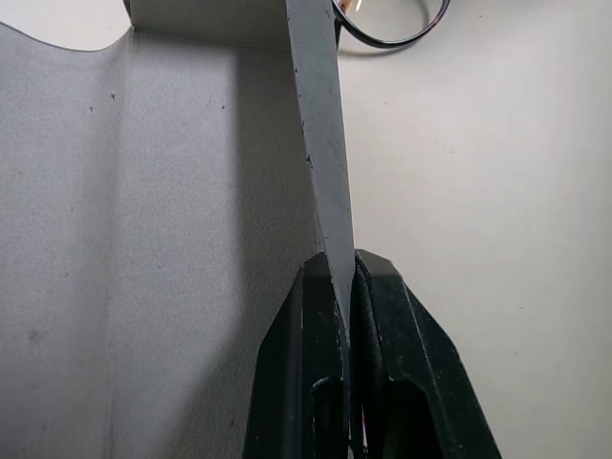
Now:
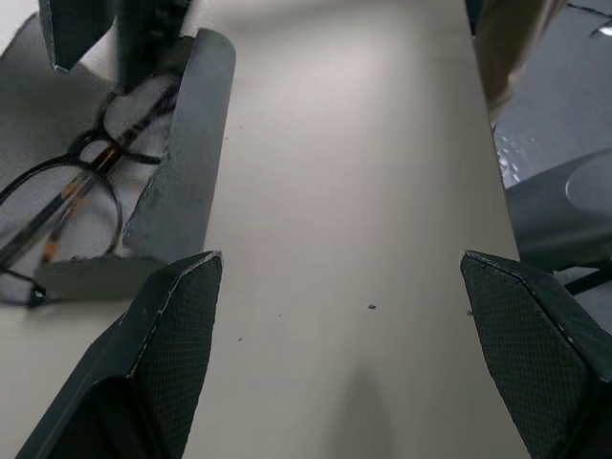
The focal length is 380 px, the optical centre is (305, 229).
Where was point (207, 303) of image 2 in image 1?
on the gripper
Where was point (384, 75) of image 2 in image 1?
[546, 84]
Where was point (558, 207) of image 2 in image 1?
out of view
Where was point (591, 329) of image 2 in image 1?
on the gripper
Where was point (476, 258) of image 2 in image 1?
on the gripper
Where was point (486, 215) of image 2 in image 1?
out of view
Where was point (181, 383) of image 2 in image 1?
on the gripper
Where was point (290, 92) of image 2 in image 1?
[403, 115]
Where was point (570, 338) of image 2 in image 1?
on the gripper
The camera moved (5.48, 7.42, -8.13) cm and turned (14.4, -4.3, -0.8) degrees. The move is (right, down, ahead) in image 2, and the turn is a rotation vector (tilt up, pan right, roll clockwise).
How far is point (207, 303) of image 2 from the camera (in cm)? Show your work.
Same point in image 1: it moves with the camera, so can't triangulate
Depth ≈ 9.0 cm
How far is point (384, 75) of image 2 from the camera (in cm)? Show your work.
Same point in image 1: (546, 84)
Lens distortion: small
Corrected for the turn = (546, 84) rotated by (-14.4, 4.3, 0.8) degrees = (573, 185)
Shift in x = 573 - 384 = 189 px
Pixels from centre = 573 - 305 = 268 px
Depth = (focal length * move right - pixels from centre * move ahead) / shift = (380 * 5.48 - 268 * (-8.13)) / 189 = (2082.4 - (-2178.84)) / 189 = 4261.24 / 189 = 22.5 cm
